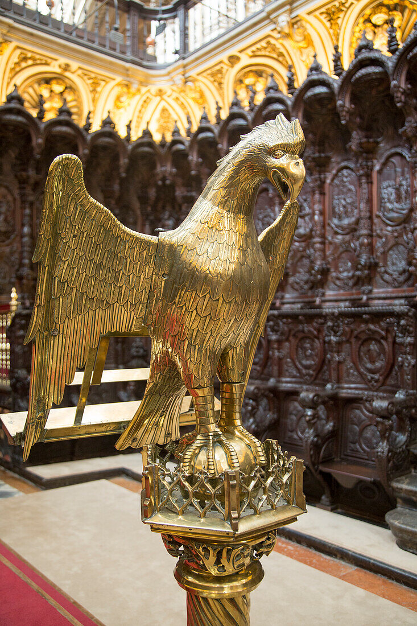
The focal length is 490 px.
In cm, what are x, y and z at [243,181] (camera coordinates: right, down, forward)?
(8, -30, 112)

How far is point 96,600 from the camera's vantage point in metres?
2.16

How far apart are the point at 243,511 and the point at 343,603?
1.43 meters

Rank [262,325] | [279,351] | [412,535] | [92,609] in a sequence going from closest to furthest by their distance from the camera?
[262,325] → [92,609] → [412,535] → [279,351]

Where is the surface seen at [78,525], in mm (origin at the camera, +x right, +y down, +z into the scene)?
(-803, 1316, 3031)

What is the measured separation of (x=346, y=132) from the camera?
390 centimetres

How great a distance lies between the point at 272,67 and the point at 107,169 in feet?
6.10

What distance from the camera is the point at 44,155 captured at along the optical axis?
4758 mm

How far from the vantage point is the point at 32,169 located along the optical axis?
15.2ft

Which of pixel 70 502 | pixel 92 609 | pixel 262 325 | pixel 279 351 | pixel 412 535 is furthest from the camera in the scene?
pixel 279 351

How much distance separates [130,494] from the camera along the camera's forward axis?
11.8 ft

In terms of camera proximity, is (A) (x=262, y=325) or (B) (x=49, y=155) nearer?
(A) (x=262, y=325)

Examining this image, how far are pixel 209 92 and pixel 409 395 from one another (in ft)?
11.3

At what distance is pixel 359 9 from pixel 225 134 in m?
1.35

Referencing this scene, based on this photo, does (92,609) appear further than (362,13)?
No

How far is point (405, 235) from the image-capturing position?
3582 mm

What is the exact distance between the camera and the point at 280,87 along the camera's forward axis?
426cm

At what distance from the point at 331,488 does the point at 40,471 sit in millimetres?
2453

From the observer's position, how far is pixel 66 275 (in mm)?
1101

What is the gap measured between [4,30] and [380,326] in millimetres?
4095

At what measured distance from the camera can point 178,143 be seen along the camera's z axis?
181 inches

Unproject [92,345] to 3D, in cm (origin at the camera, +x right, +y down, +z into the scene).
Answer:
(-28, 8, 117)

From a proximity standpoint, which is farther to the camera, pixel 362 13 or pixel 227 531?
pixel 362 13
